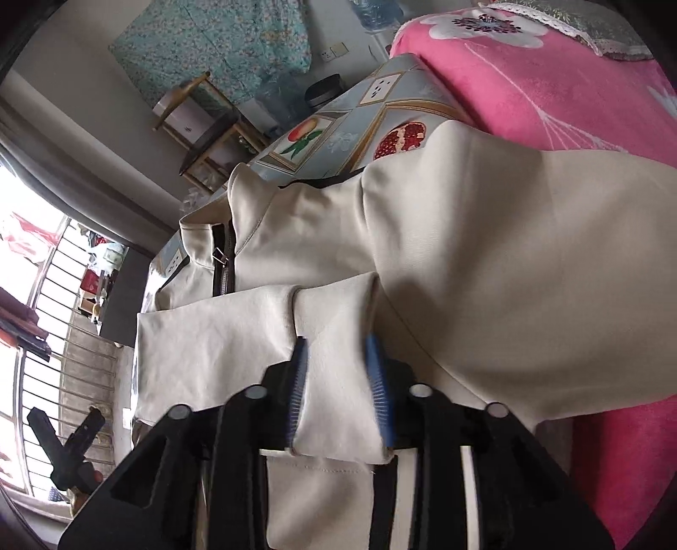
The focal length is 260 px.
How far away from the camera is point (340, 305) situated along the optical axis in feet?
0.543

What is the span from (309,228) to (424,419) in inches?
8.47

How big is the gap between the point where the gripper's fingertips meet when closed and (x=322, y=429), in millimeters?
60

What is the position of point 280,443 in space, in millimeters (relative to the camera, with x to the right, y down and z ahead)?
(-17, 49, 66)

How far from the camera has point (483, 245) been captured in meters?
0.136

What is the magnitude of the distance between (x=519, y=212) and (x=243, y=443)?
0.175 m

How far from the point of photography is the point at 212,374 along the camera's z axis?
23.3 cm

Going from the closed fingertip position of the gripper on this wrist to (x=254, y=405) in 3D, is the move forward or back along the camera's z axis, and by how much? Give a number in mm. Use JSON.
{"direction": "back", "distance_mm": 58}

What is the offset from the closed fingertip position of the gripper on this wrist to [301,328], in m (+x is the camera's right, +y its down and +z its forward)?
(-0.026, -0.002, 0.055)

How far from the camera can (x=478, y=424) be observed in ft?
0.209

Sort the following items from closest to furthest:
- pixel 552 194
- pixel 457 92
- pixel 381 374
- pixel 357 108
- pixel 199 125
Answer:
pixel 381 374 < pixel 552 194 < pixel 457 92 < pixel 357 108 < pixel 199 125

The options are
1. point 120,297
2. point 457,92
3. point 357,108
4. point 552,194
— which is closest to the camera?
point 552,194

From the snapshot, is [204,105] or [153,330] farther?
[204,105]

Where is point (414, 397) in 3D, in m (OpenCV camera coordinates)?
(0.025, 0.037, 0.075)

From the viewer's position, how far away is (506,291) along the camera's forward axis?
126 millimetres

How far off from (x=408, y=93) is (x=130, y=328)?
167.4 cm

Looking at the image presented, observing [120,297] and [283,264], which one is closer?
[283,264]

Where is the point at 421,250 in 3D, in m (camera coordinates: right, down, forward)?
(0.052, -0.018, 0.151)

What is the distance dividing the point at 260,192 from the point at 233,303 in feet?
0.396

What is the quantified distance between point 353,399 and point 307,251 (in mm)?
142

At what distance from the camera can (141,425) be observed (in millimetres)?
283

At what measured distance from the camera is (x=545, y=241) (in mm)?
115

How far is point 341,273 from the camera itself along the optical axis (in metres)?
0.200

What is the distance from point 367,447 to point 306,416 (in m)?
0.048

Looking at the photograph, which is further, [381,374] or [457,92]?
[457,92]

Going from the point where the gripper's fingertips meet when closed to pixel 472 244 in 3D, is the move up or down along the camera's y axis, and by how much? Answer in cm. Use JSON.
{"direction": "up", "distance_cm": 5.7}

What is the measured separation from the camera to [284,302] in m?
0.197
